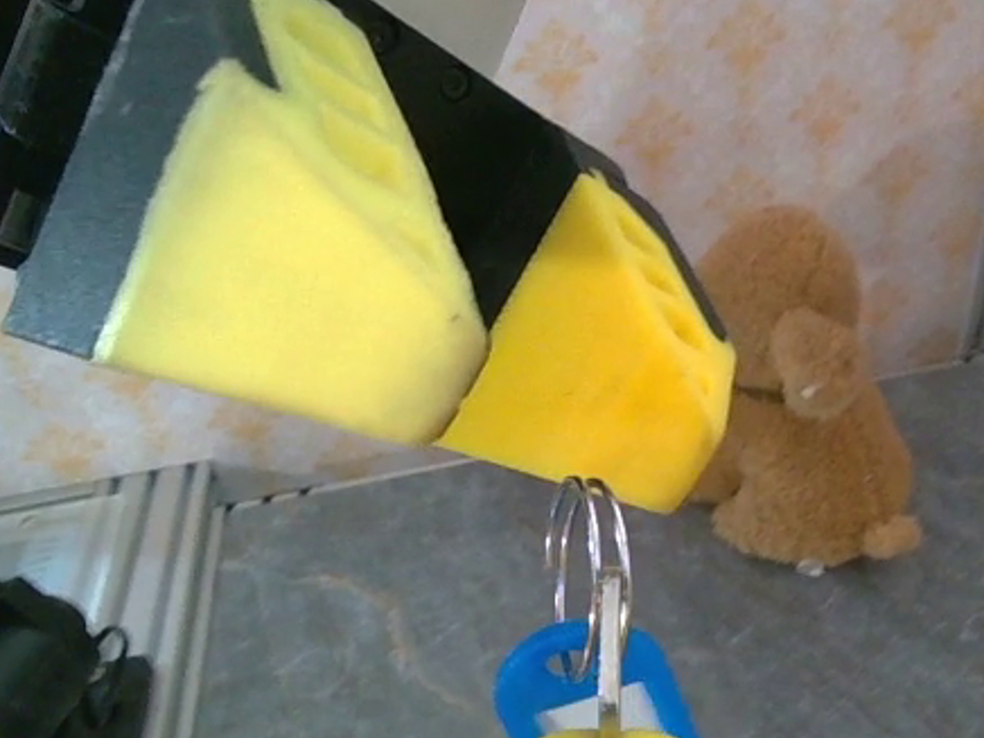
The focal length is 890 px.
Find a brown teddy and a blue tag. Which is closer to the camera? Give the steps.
Brown teddy: at (806, 479), depth ≈ 56.3 cm
Blue tag: at (542, 700), depth ≈ 11.0 cm
Comparison: 11.0 < 56.3
Closer to the camera: blue tag
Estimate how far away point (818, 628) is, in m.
0.56
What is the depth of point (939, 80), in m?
0.71
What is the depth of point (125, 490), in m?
0.71
